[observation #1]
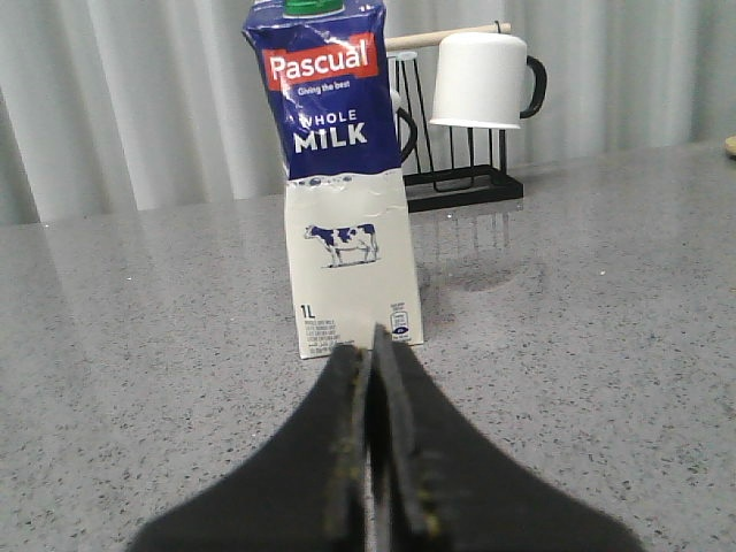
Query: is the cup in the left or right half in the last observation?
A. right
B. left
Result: A
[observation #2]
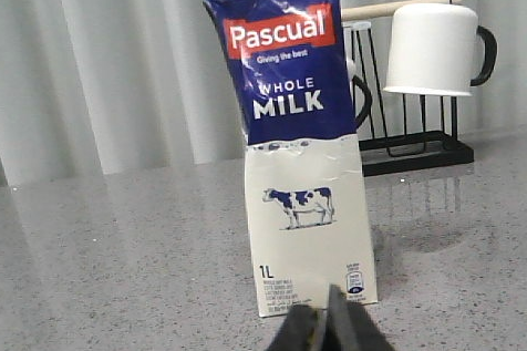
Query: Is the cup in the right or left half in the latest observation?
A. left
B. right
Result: B
